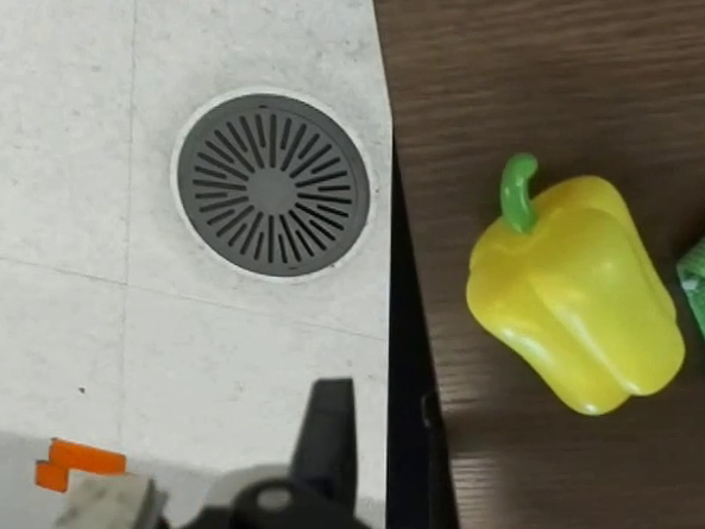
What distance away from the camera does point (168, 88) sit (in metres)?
1.04

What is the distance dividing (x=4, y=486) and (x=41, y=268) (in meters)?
0.40

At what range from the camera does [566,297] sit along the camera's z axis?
20.8 cm

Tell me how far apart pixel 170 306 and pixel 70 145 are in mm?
232

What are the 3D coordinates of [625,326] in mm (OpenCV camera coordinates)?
(68, 15, 212)

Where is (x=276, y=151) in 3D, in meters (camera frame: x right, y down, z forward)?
(-0.086, -0.131, 1.046)

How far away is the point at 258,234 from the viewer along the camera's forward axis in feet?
3.60

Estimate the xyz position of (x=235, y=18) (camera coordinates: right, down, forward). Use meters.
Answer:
(-0.124, -0.267, 0.986)

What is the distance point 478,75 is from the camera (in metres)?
0.23

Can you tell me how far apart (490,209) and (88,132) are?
917mm

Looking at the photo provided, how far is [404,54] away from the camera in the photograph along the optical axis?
0.23 meters

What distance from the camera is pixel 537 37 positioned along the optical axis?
8.82 inches

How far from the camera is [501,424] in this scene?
279 millimetres

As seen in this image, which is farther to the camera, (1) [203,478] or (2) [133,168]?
(1) [203,478]

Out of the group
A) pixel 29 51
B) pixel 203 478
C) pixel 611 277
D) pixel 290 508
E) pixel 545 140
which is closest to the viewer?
pixel 290 508

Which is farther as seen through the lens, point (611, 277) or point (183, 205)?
point (183, 205)

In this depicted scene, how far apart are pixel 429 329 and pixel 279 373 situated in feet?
3.06

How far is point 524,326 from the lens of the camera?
21.5cm

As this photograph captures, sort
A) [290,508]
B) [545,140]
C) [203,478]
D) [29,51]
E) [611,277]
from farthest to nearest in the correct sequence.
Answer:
[203,478] > [29,51] > [545,140] > [611,277] > [290,508]

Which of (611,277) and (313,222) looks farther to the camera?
(313,222)

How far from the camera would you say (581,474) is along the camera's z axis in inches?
11.08

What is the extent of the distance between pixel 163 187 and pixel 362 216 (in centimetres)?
24.4

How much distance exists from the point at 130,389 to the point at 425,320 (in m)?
1.03
